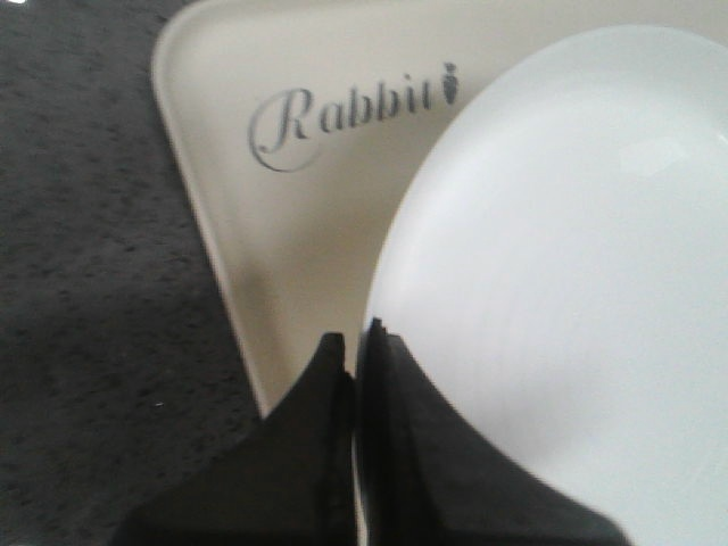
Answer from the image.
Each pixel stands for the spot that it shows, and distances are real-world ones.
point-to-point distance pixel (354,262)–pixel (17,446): 4.8 inches.
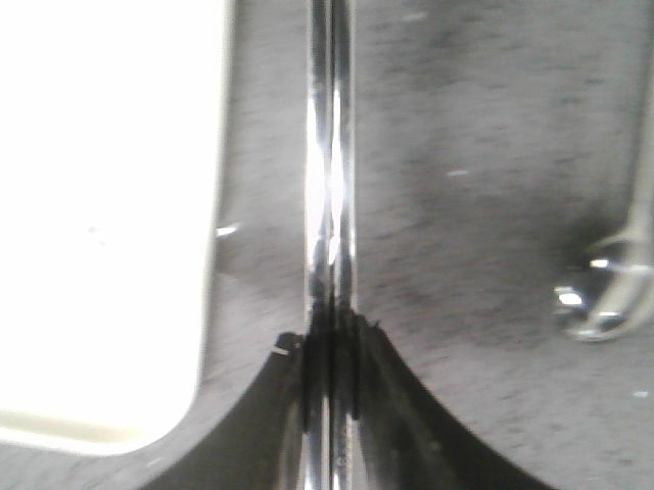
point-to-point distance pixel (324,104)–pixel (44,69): 4.4 inches.
